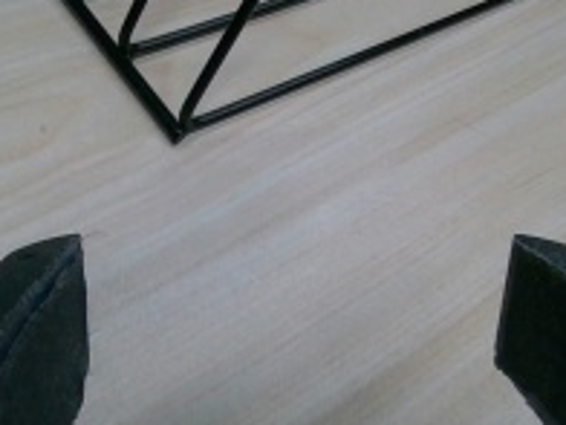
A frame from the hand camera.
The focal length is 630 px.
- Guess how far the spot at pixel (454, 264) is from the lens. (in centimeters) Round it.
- ~17cm
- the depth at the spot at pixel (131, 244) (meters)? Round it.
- ~0.15m
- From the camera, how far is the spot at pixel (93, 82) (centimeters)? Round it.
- ~18cm
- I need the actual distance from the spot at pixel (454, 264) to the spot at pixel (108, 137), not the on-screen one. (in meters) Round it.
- ~0.10m
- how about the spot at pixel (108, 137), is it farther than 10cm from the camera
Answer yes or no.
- yes
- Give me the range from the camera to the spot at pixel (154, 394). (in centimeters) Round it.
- ~13cm
